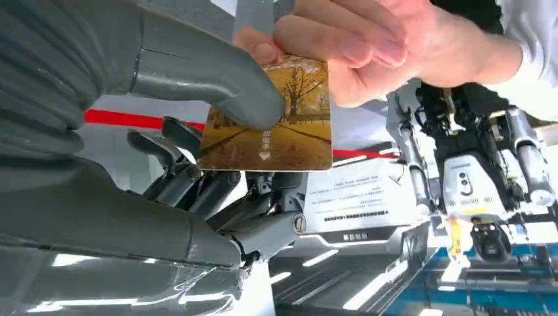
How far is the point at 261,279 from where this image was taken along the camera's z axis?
3548 millimetres

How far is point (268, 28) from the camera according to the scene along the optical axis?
1.651m

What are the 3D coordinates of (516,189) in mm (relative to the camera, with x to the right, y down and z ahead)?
(1308, 164, 1550)

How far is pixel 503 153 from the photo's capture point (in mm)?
1637

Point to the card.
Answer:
[289, 146]

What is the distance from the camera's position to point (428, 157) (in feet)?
6.145

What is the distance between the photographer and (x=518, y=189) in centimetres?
155.8

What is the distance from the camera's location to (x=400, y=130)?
1.947 meters

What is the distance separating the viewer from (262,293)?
3496 millimetres

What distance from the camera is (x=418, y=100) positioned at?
1.904 meters
